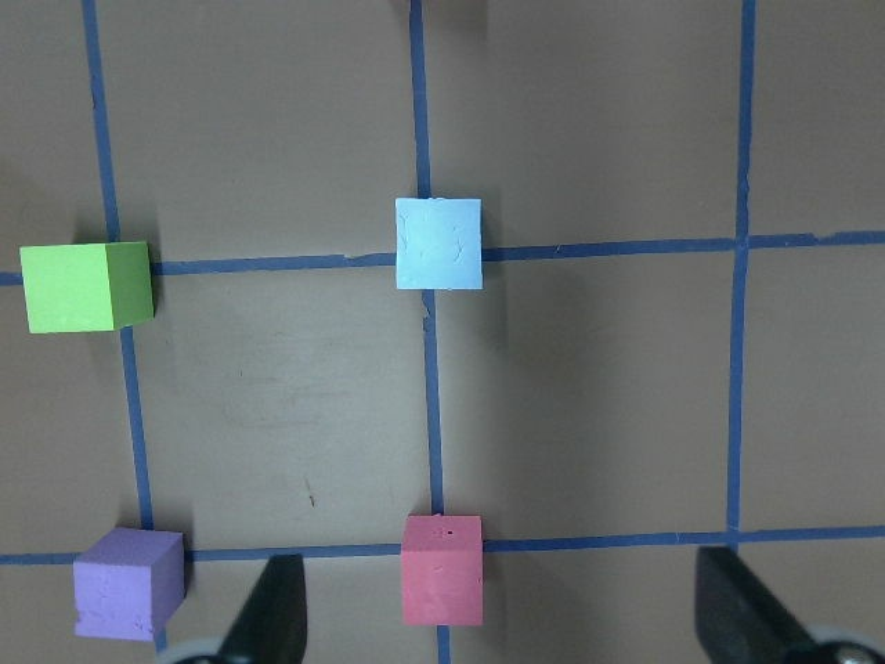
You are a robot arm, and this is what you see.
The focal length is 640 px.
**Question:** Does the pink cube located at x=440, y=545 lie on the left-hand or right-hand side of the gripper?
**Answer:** Going by the photo, left.

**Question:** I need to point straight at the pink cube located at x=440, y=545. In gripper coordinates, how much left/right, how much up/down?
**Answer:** The gripper should go 1.7 centimeters left and 13.9 centimeters down.

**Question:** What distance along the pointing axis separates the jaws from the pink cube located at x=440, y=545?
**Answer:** About 31.7 centimeters.

